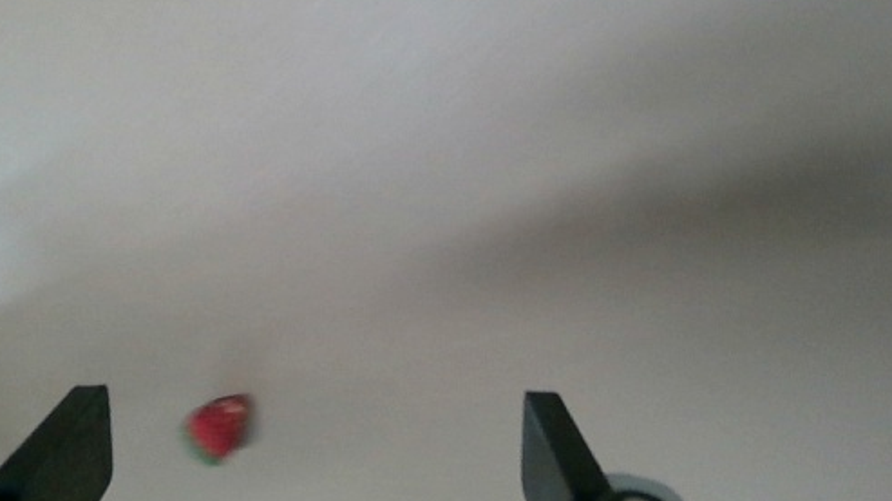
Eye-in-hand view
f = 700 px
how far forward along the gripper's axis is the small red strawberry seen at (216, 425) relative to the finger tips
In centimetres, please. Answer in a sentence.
The forward distance from the fingertips along the gripper's pointing direction to the small red strawberry seen at (216, 425) is 18.6 centimetres.
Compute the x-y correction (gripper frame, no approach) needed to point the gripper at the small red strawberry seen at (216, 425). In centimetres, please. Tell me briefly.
Shift 6.6 centimetres left and 10.5 centimetres down.
